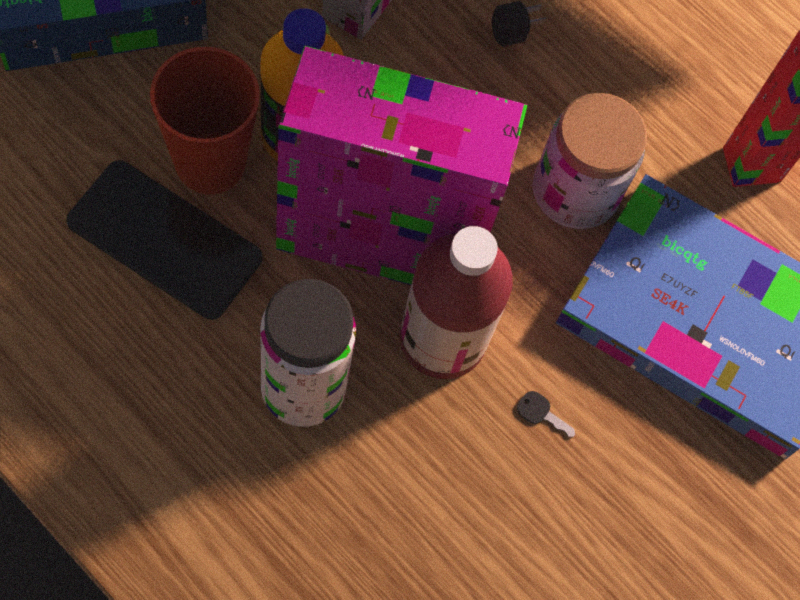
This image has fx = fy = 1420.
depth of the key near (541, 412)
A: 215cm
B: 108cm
B: 108cm
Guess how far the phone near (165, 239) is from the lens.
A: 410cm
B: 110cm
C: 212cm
B: 110cm
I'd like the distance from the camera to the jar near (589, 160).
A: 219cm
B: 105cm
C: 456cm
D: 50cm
B: 105cm
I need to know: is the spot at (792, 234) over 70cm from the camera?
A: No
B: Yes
B: Yes
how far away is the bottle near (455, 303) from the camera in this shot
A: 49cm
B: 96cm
B: 96cm
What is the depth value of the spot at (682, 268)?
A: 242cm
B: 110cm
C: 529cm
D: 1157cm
B: 110cm
